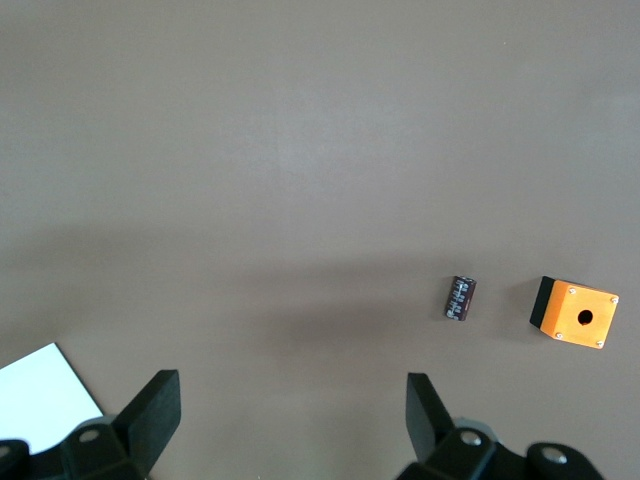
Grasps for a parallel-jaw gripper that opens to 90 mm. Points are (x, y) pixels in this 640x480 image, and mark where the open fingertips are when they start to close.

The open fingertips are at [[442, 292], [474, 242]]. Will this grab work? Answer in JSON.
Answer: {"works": false, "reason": "slips"}

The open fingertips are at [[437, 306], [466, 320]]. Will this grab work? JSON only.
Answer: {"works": true}

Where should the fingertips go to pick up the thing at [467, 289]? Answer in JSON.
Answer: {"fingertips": [[443, 292], [473, 300]]}

